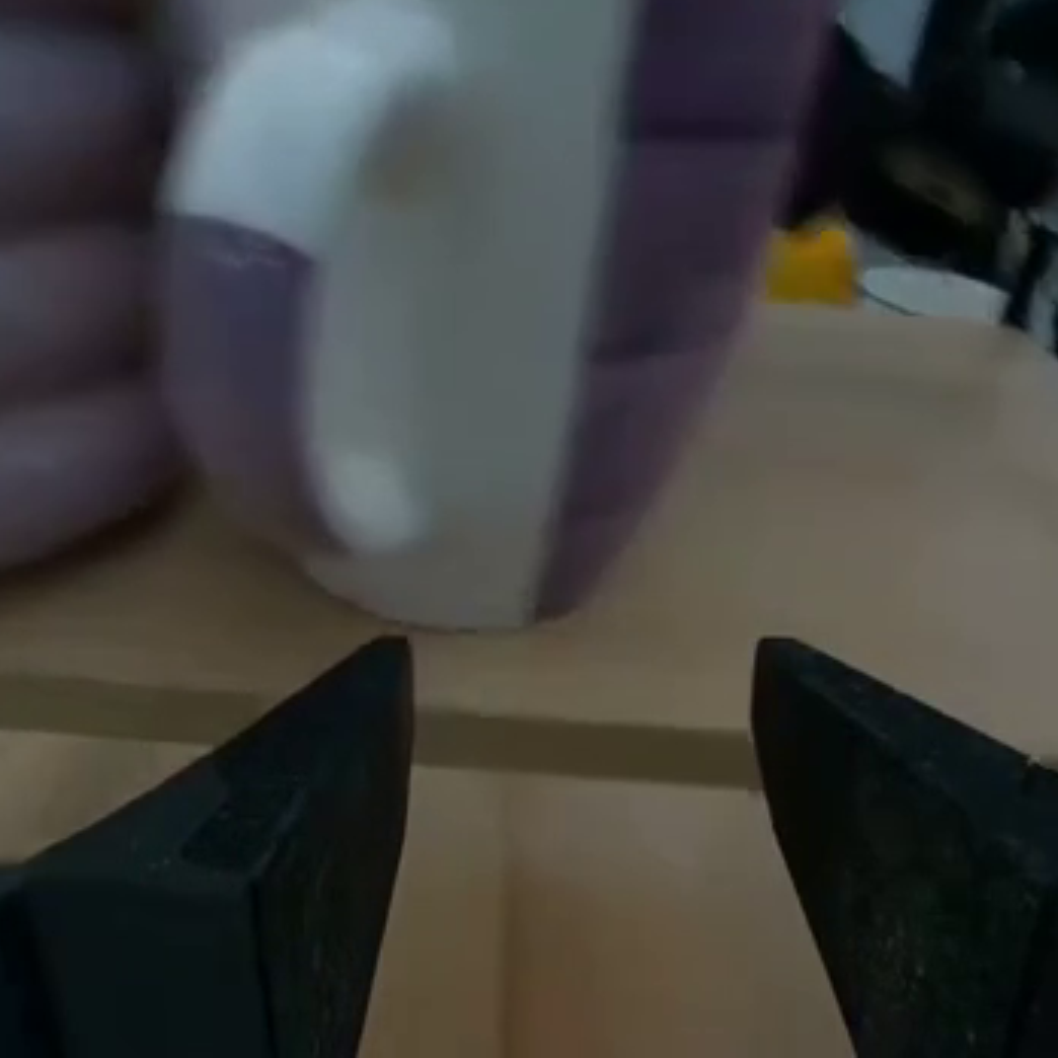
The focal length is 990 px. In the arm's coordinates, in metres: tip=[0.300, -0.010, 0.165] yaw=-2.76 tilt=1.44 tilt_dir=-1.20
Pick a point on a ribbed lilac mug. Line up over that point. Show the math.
Ribbed lilac mug: pixel (481, 162)
Going straight down, the gripper lands at: (572, 859)
Gap right in the picture: about -0.019 m
Gap up in the picture: about 0.022 m
Picture right, in the arm's axes = (cos(yaw), sin(yaw)) = (cos(-2.76), sin(-2.76)) = (-0.928, -0.372)
Picture up, in the arm's axes = (-sin(yaw), cos(yaw)) = (0.372, -0.928)
Move = gap right * picture right + gap up * picture up = -0.019 * (-0.928, -0.372) + 0.022 * (0.372, -0.928) = (0.026, -0.013) m
Target = tip + move = (0.300, -0.010) + (0.026, -0.013) = (0.326, -0.023) m
Distance to move = sqrt(0.026^2 + (-0.013)^2) = 0.029 m
Lined up already (within 0.02 m)? 0.029 >= 0.02, so no
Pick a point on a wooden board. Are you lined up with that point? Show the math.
Wooden board: pixel (925, 515)
Going straight down, the gripper lands at: (572, 859)
Gap right in the picture: about 0.079 m
Gap up in the picture: about 0.097 m
Picture right, in the arm's axes = (cos(yaw), sin(yaw)) = (cos(-2.76), sin(-2.76)) = (-0.928, -0.372)
Picture up, in the arm's axes = (-sin(yaw), cos(yaw)) = (0.372, -0.928)
Move = gap right * picture right + gap up * picture up = 0.079 * (-0.928, -0.372) + 0.097 * (0.372, -0.928) = (-0.037, -0.119) m
Target = tip + move = (0.300, -0.010) + (-0.037, -0.119) = (0.263, -0.129) m
Distance to move = sqrt((-0.037)^2 + (-0.119)^2) = 0.125 m
Lined up (within 0.02 m)? 0.125 >= 0.02, so no
